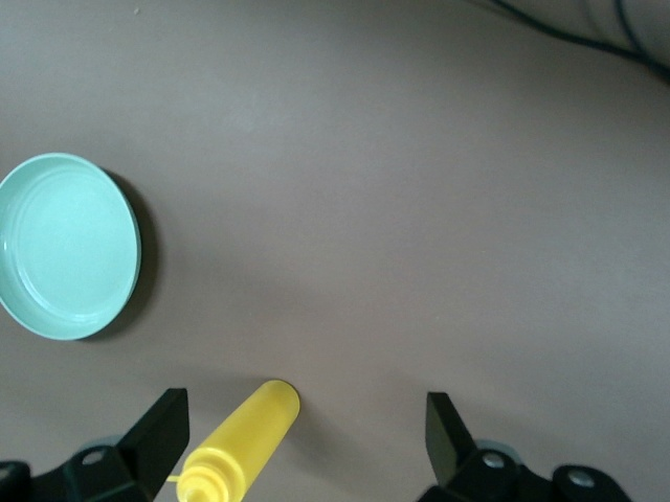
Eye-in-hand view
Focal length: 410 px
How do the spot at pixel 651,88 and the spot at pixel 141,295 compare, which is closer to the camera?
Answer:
Of the spot at pixel 651,88 and the spot at pixel 141,295, the one in front from the camera's view is the spot at pixel 651,88.
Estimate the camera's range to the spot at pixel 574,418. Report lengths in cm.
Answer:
The camera depth at the spot at pixel 574,418 is 35.0 cm.
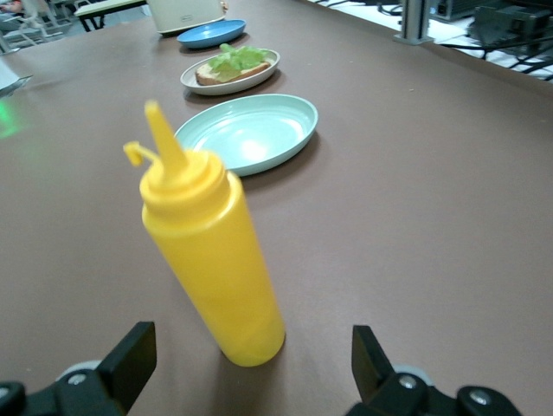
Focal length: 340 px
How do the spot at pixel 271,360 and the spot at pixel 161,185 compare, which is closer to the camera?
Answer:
Of the spot at pixel 271,360 and the spot at pixel 161,185, the one in front from the camera's view is the spot at pixel 161,185.
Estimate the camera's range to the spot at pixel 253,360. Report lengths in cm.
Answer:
The camera depth at the spot at pixel 253,360 is 22.0 cm.
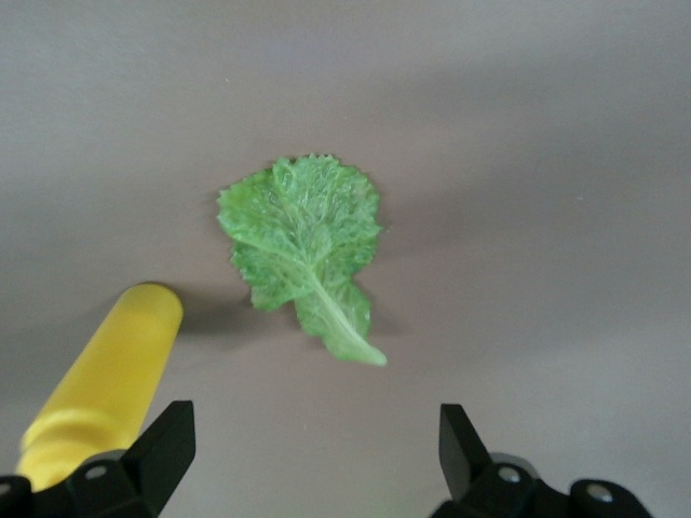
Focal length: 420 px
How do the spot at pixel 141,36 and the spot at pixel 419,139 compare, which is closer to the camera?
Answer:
Of the spot at pixel 141,36 and the spot at pixel 419,139, the one in front from the camera's view is the spot at pixel 141,36.
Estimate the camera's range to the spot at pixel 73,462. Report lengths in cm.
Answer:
The camera depth at the spot at pixel 73,462 is 18.8 cm.
